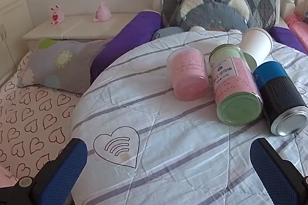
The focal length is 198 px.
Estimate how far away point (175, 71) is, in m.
0.310
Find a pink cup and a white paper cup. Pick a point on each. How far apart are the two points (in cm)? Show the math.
Pink cup: at (188, 75), depth ≈ 29.2 cm
White paper cup: at (256, 43), depth ≈ 36.6 cm
Offset in the image plane ≈ 16.4 cm
Depth offset = 36.6 - 29.2 = 7.4 cm
Straight-line distance = sqrt(offset in the image plane^2 + depth offset^2) = sqrt(16.4^2 + 7.4^2) = 18.0 cm
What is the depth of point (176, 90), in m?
0.304
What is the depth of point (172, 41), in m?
0.481
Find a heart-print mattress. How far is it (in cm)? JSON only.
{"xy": [18, 109], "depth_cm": 88.5}
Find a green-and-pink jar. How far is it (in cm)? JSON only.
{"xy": [234, 85], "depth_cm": 25.3}
